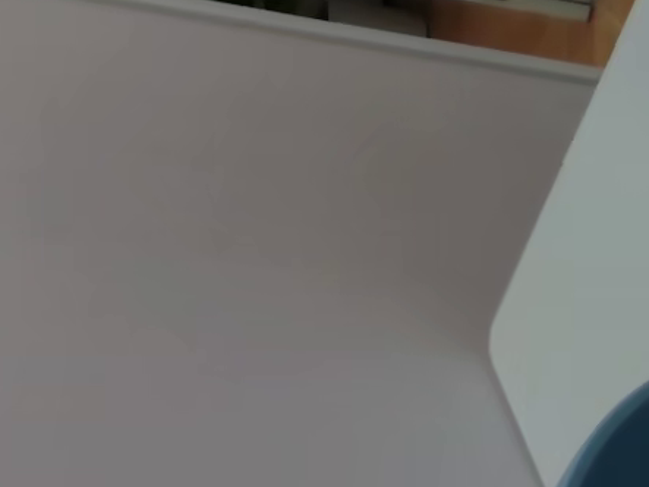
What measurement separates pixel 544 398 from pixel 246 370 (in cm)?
20.8

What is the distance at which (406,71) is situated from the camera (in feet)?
3.89

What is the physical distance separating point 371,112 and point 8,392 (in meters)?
0.61

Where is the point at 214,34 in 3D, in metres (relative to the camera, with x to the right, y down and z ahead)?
(-0.139, -0.265, 1.127)

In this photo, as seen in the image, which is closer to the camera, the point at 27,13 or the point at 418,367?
the point at 418,367

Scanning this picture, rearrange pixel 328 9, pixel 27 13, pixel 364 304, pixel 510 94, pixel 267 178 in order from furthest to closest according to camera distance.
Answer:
pixel 328 9
pixel 510 94
pixel 27 13
pixel 267 178
pixel 364 304

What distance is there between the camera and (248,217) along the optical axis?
0.80m

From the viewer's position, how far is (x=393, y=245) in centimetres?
82.1

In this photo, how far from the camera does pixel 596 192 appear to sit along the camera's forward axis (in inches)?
23.32

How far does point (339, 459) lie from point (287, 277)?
0.19m

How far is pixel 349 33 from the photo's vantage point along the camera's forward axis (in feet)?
4.07

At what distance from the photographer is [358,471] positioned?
0.58m

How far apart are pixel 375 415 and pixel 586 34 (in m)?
1.69

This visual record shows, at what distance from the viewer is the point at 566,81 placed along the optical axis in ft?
4.24

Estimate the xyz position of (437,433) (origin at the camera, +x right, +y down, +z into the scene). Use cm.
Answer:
(7.9, 13.3, 63.3)

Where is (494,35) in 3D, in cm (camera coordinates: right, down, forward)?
(47.6, -58.4, 254.6)

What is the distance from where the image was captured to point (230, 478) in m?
0.55

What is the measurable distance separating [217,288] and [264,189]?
0.559 ft

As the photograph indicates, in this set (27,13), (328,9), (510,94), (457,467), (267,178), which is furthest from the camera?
(328,9)

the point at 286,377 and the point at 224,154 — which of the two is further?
the point at 224,154

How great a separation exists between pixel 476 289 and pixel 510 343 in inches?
4.44

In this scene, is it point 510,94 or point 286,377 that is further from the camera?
point 510,94

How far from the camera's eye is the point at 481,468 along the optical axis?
61.6 cm
